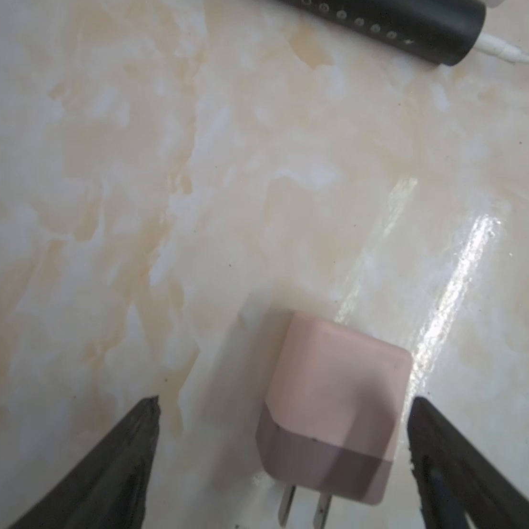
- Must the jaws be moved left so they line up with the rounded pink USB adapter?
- No
